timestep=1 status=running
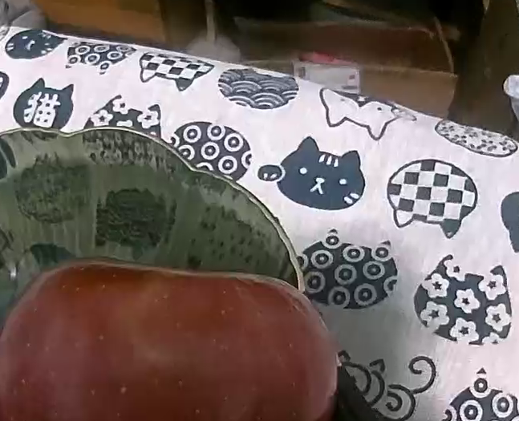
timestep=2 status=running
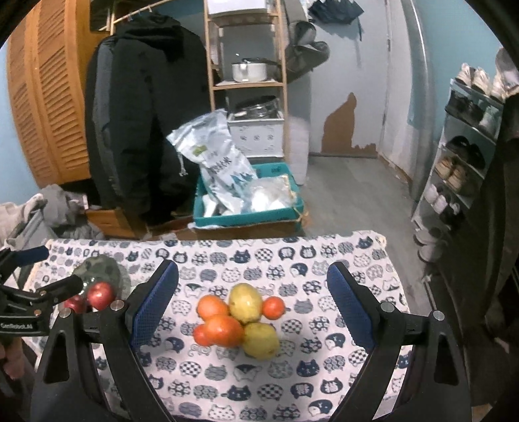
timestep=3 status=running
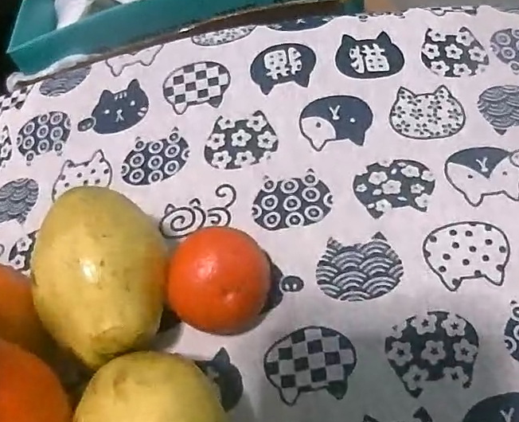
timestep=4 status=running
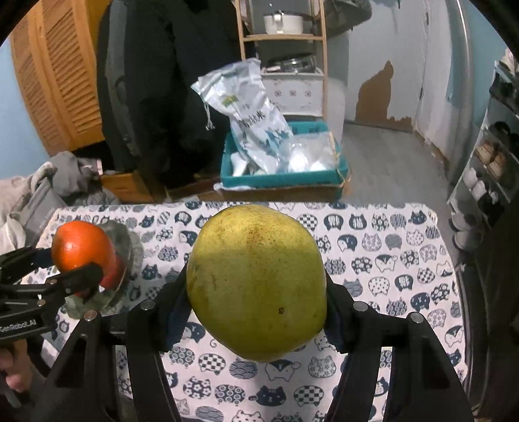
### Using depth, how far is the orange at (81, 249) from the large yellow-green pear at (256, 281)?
Approximately 14.6 centimetres.

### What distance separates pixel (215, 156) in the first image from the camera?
It's 23.6 centimetres away.

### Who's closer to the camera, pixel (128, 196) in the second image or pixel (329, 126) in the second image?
The closer one is pixel (128, 196) in the second image.

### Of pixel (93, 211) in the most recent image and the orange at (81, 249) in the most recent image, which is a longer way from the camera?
Pixel (93, 211) in the most recent image sits farther back.

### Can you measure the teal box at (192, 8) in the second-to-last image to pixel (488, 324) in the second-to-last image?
Close to 37.3 centimetres.

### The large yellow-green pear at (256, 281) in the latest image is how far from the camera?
Roughly 6.6 centimetres from the viewpoint.

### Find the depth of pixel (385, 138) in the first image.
I'd estimate 22.6 centimetres.

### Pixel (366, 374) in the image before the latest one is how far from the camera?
I'd estimate 19.5 centimetres.

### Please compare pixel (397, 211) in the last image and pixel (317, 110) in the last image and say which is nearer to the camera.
Pixel (397, 211) in the last image is in front.

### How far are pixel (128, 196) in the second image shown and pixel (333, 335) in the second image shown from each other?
They're about 76.1 centimetres apart.

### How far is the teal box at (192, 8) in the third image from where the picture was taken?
Its depth is about 43.0 centimetres.

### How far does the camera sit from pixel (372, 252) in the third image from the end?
It's roughly 43.5 centimetres from the lens.

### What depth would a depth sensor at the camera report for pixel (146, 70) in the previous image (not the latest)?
Approximately 30.2 centimetres.

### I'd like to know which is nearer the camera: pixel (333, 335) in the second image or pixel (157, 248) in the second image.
Pixel (333, 335) in the second image.

